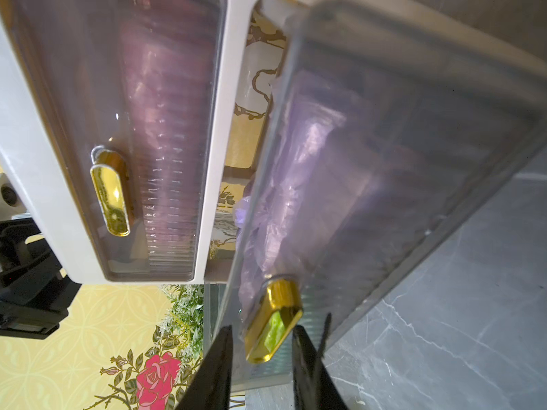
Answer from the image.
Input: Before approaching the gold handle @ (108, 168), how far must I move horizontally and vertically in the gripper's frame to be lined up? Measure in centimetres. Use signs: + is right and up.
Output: [-6.9, 5.5]
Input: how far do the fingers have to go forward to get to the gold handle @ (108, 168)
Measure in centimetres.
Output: 3.9
